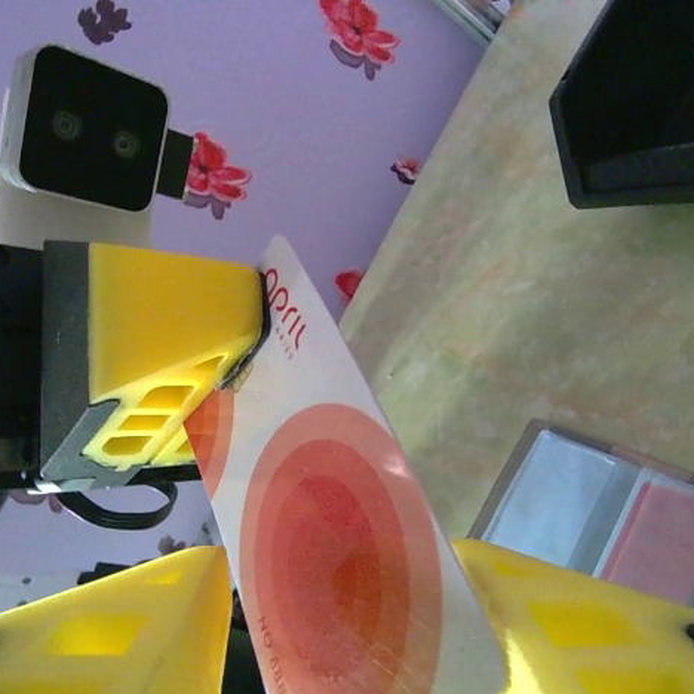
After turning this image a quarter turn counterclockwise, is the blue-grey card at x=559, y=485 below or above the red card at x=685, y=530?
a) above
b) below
b
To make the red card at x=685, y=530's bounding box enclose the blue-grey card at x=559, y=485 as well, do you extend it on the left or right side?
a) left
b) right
a
